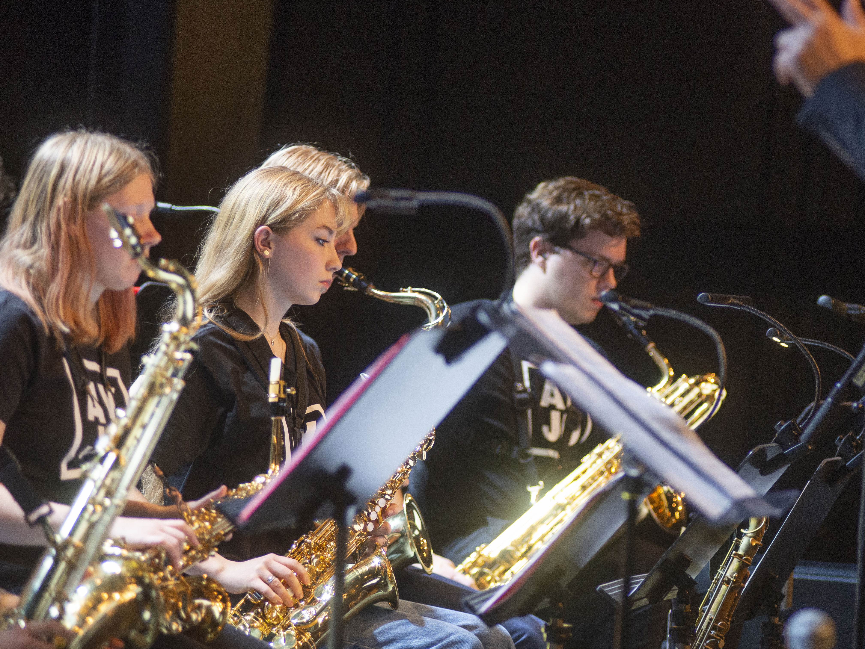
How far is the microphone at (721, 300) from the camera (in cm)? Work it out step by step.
Edge pixels: (696, 298), (752, 302)
Physical size across the line of sight ≈ 9.3 cm
Apparent size = √((752 − 696)² + (302 − 298)²) = 56 px
Focal length ≈ 4460 px
Depth = focal length × physical size ÷ apparent size = 4460 × 9.3 ÷ 56 = 740.7 cm
